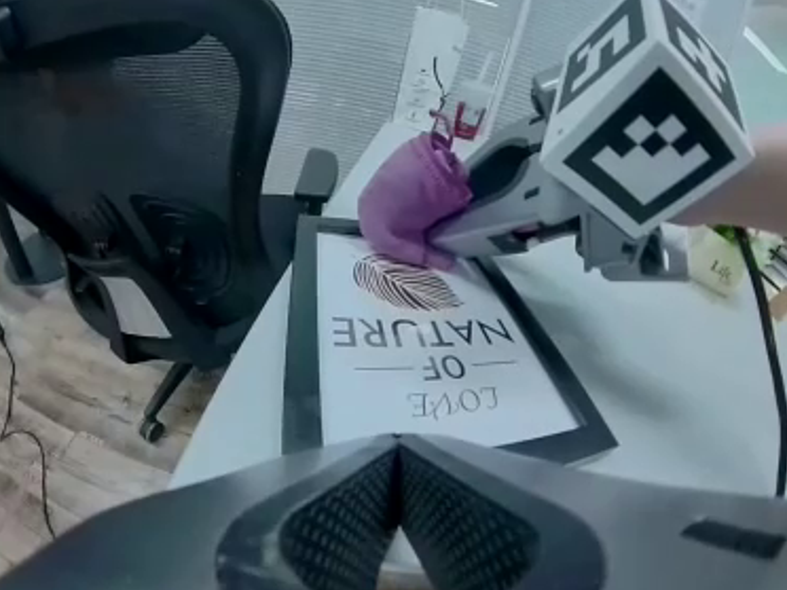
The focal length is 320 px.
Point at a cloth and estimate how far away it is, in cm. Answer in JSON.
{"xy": [409, 197], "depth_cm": 20.7}
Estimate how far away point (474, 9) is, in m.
1.04
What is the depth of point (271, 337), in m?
0.16
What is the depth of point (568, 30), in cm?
103.9
